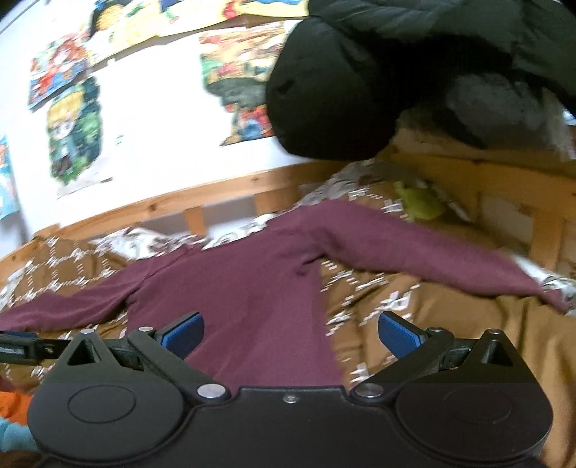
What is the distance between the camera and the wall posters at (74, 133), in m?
The depth is 0.577 m.

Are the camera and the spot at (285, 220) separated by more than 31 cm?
yes

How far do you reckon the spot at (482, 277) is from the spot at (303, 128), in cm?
I get 34.4 cm.

